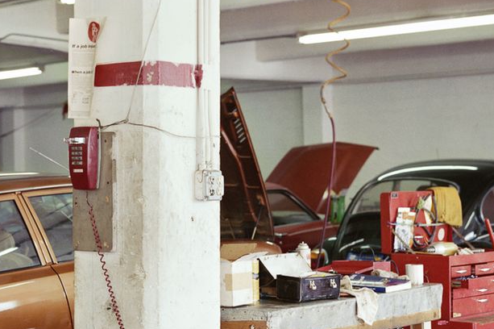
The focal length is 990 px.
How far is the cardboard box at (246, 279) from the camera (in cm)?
431.2
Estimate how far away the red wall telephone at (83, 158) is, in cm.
388.5
